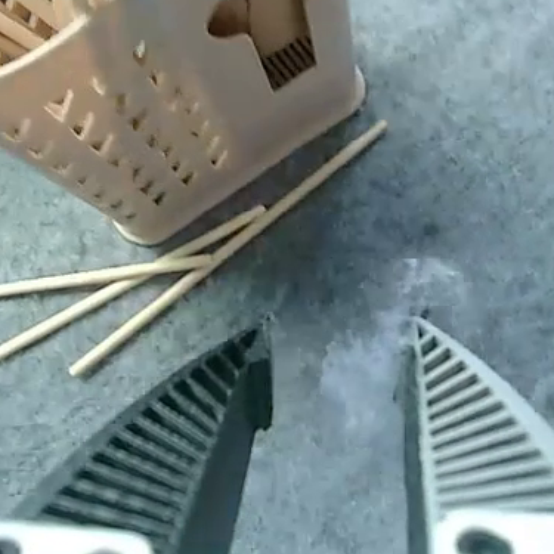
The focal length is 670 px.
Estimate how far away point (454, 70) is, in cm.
32.9
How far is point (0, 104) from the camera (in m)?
0.192
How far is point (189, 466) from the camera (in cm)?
9.4
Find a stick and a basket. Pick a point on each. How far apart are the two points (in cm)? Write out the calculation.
Stick: at (375, 132), depth ≈ 32.1 cm
Basket: at (148, 108), depth ≈ 23.4 cm
Difference in the image plane ≈ 9.0 cm
Depth difference = 32.1 − 23.4 = 8.7 cm
Straight-line distance = √(difference in the image plane² + depth difference²) = √(9.0² + 8.7²) = 12.5 cm
